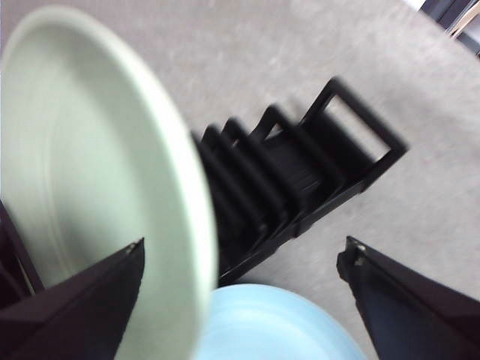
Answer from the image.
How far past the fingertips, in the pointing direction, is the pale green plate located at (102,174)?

Something like 0.085 m.

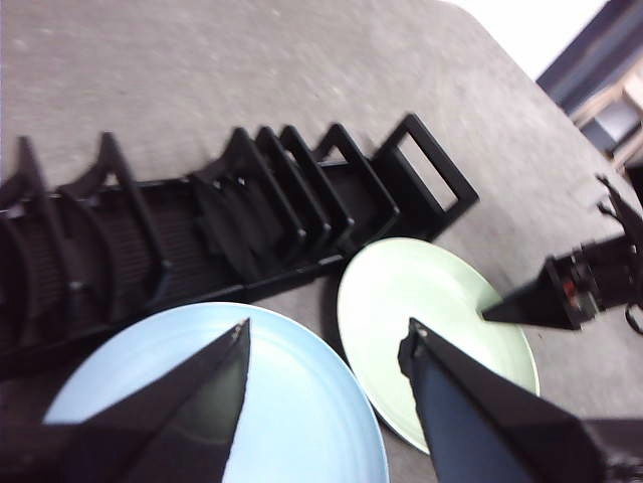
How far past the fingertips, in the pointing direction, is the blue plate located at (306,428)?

Something like 0.141 m.

